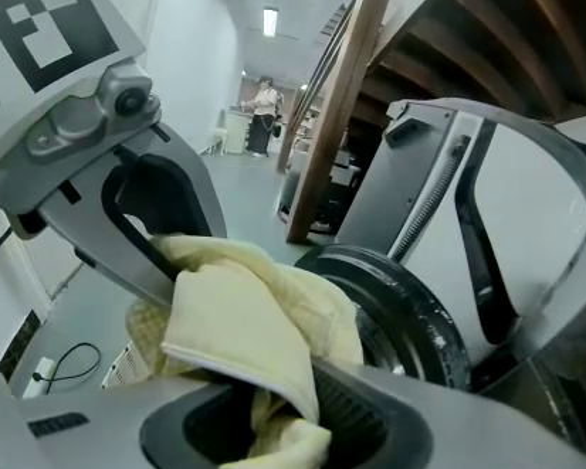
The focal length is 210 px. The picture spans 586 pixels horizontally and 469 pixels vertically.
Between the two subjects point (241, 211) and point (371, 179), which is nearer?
point (371, 179)

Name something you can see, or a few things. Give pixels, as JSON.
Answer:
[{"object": "cable", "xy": [74, 363]}]

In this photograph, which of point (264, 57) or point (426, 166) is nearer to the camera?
point (426, 166)

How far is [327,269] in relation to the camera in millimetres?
380

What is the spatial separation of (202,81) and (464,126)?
2.957 m

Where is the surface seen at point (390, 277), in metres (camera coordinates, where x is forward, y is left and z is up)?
(0.287, -0.141, -0.060)

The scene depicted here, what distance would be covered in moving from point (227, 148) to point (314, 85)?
2300 millimetres

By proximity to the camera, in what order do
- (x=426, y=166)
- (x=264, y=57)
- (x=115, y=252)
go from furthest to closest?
(x=264, y=57), (x=426, y=166), (x=115, y=252)

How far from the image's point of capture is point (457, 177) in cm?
42.8

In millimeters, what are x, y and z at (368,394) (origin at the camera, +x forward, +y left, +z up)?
(61, -27, -56)

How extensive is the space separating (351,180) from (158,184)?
1.717 meters

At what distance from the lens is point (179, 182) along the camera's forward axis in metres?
0.124

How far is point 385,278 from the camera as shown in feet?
0.950

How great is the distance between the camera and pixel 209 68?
237.2cm

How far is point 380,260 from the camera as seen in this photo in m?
0.315

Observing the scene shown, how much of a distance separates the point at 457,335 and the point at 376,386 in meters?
0.250

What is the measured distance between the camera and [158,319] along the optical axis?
0.338 feet

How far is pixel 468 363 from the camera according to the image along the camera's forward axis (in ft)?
0.662
